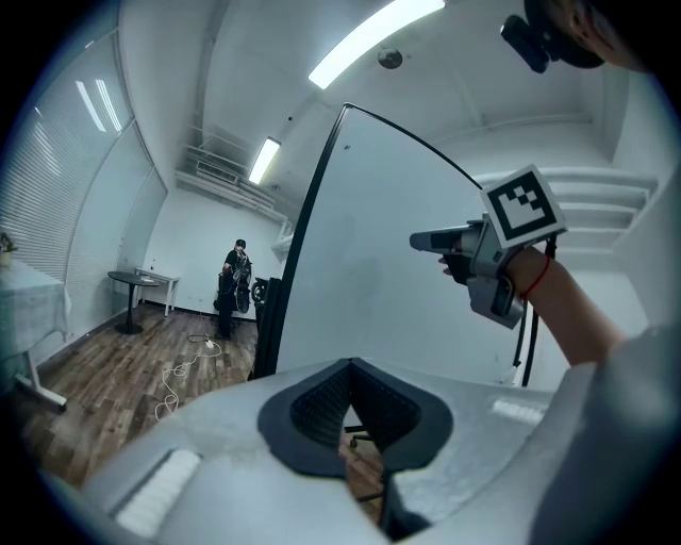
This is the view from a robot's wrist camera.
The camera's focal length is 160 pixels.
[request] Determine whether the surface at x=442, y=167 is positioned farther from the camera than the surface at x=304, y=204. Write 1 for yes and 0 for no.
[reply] 1
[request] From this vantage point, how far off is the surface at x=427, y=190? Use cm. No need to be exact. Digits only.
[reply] 42
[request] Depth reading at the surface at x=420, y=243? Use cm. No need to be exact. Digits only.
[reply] 22
